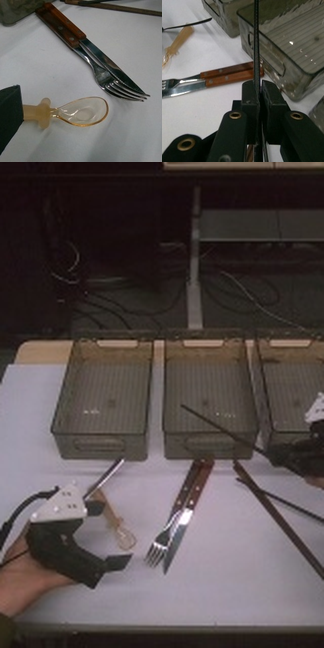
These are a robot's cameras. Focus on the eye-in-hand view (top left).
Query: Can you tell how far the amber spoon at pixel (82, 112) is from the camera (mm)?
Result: 140 mm.
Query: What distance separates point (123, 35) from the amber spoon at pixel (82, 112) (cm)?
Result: 15.1 cm.
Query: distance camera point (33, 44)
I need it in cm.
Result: 18.9 cm.
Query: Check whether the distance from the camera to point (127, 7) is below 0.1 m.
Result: No.
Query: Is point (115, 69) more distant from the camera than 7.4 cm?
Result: Yes.
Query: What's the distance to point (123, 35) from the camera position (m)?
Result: 0.230 m.
